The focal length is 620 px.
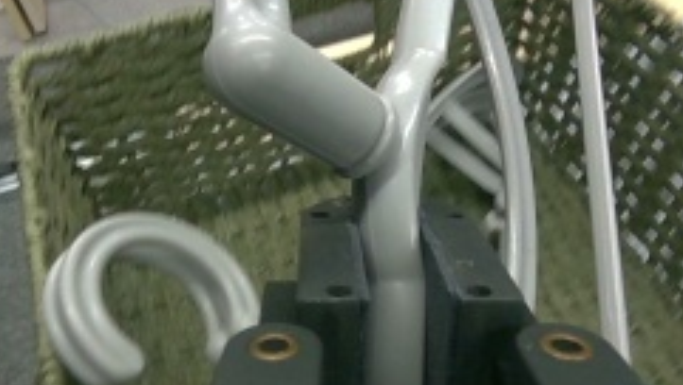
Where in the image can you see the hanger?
[398,222]

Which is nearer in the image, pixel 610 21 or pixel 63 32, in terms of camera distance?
pixel 610 21

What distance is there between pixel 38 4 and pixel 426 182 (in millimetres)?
1601

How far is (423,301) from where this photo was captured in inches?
3.59

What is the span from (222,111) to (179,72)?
0.108ft

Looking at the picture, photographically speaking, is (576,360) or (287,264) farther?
(287,264)

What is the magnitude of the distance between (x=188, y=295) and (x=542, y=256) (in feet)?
0.59

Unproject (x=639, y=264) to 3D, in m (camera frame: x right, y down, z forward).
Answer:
(0.149, 0.036, 0.309)

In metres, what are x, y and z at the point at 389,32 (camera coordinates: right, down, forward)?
(0.024, -0.082, 0.316)

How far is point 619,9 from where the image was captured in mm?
270

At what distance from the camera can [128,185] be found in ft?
1.03

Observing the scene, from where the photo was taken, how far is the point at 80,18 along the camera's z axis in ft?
5.27

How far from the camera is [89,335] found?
0.523 feet

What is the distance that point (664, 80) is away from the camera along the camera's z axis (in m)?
0.26

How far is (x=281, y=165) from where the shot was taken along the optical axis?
0.35 m

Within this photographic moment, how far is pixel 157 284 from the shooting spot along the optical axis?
30.7cm

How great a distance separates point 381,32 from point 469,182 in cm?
9.6

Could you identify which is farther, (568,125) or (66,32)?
(66,32)
